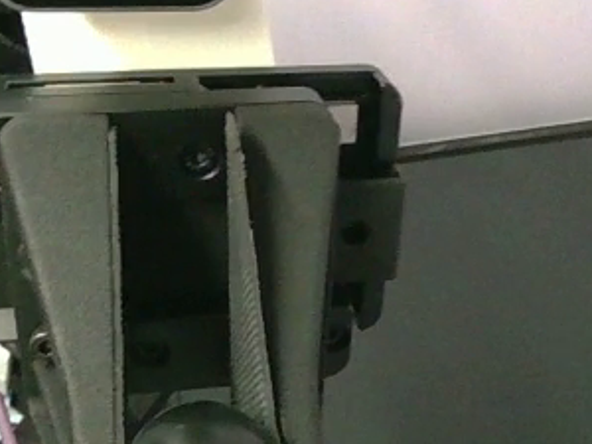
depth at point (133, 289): 161 millimetres
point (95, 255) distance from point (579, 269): 549 millimetres
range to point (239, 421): 117 millimetres
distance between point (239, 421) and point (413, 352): 468 millimetres
